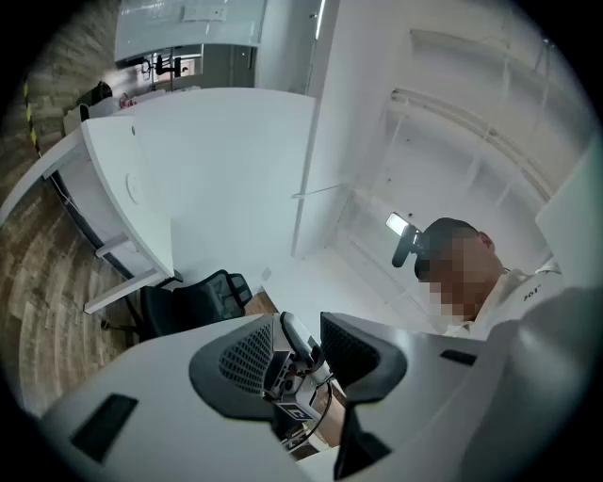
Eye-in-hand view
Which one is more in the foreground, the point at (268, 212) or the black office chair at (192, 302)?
black office chair at (192, 302)
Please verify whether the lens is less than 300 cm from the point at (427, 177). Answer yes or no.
yes
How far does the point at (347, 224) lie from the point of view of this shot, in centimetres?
263.3
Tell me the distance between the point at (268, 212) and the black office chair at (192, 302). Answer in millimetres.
1215
